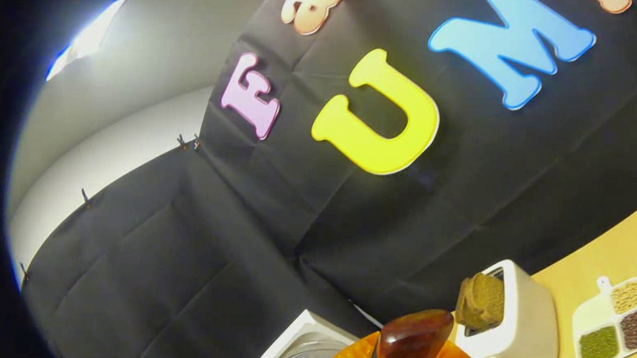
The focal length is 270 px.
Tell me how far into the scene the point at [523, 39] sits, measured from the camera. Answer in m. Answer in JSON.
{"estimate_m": 0.376}
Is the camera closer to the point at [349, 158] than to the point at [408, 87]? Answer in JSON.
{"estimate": false}
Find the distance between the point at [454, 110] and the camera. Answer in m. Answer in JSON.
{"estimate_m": 0.540}
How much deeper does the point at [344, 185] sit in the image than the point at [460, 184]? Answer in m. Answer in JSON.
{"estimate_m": 0.205}
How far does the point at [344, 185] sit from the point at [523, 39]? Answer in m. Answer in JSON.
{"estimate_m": 0.662}
